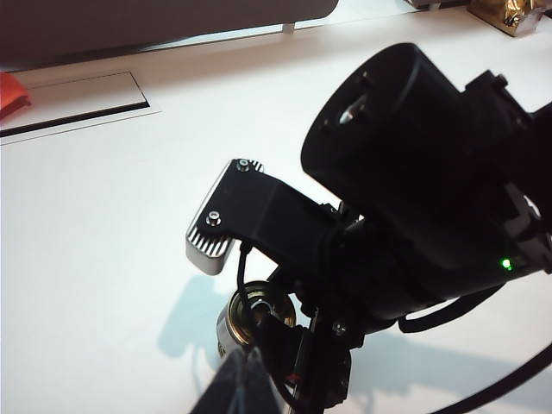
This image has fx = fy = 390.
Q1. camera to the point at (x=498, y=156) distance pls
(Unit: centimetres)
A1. 13.9 centimetres.

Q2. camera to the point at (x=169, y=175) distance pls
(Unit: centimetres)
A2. 49.0 centimetres.

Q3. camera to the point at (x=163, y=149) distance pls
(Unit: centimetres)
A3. 51.8 centimetres.

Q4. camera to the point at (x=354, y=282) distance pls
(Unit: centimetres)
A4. 21.5 centimetres.

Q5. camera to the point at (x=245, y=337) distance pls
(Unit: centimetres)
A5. 28.3 centimetres.

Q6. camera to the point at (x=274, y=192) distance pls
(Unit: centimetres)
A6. 22.3 centimetres.

